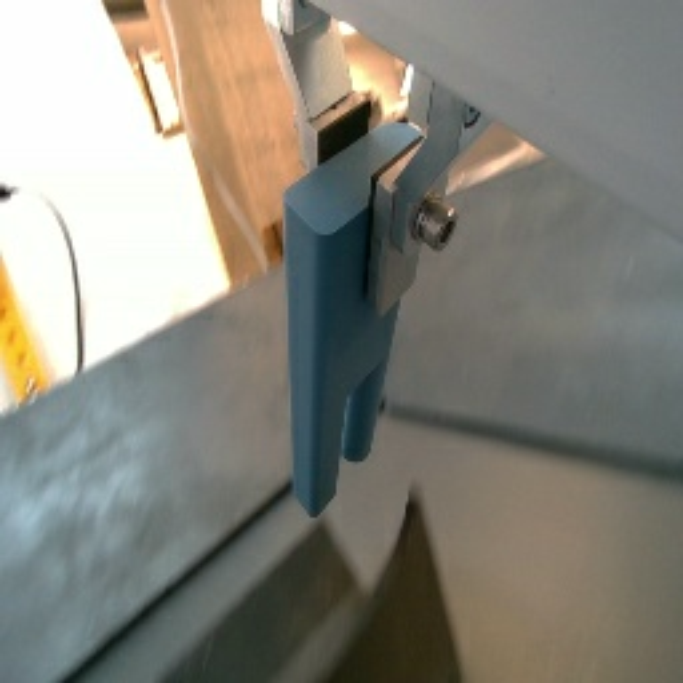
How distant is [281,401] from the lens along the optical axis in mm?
451

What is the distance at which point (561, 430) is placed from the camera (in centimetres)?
30.3

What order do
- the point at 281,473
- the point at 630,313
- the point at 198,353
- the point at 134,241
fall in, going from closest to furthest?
the point at 630,313
the point at 281,473
the point at 198,353
the point at 134,241

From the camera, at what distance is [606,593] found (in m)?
0.21

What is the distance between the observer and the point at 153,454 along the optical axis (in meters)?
0.39

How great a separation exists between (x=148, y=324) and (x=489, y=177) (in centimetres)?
43.4

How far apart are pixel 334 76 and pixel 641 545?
23.5cm

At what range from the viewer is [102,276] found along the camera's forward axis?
515 millimetres

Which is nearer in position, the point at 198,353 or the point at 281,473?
the point at 281,473

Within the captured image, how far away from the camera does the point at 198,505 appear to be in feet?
1.24

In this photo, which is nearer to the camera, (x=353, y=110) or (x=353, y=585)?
(x=353, y=110)

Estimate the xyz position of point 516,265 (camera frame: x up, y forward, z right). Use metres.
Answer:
(0.054, 0.377, 0.166)

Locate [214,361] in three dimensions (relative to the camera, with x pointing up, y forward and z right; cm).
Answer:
(-1.4, 46.0, -13.1)

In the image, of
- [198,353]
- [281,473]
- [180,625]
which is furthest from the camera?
[198,353]

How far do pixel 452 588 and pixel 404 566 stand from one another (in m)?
0.08

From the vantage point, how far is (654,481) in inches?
9.81

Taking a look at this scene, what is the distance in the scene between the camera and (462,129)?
0.10 meters

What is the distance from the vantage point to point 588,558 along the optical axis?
226mm

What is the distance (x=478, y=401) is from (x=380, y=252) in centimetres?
27.6

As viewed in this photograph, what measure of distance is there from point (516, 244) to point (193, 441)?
33.8 centimetres

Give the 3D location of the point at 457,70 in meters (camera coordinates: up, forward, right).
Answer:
(0.035, 0.071, 0.021)

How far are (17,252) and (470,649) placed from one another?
530 millimetres

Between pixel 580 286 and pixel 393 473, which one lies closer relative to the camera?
pixel 580 286
